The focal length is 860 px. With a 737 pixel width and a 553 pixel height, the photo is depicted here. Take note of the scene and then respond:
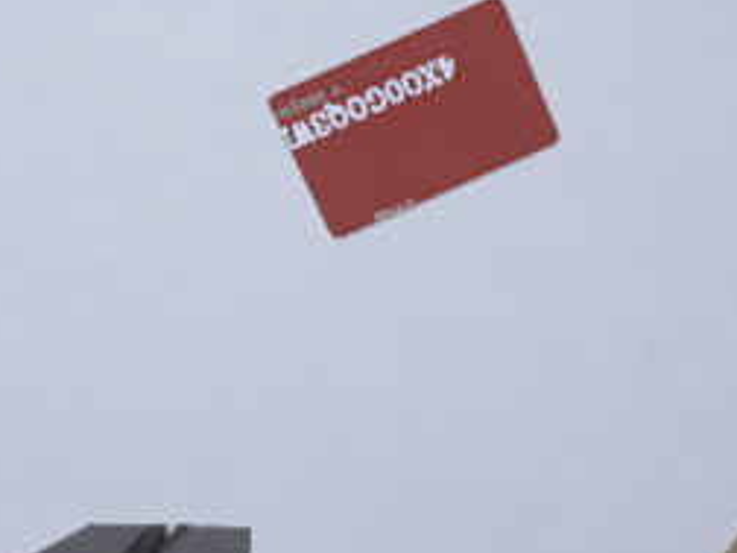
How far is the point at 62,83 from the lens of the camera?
0.968 feet

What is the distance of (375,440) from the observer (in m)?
0.319

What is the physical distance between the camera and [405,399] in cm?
31.4

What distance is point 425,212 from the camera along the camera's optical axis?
0.296 m

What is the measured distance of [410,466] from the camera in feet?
1.052

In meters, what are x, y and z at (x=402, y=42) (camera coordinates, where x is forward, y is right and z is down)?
(0.281, 0.011, -0.078)

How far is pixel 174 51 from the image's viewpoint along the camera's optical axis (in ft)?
0.949

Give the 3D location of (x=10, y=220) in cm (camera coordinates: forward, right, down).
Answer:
(30.9, -12.1, -2.0)

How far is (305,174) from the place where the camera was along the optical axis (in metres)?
0.295

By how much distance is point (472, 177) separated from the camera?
29.1cm
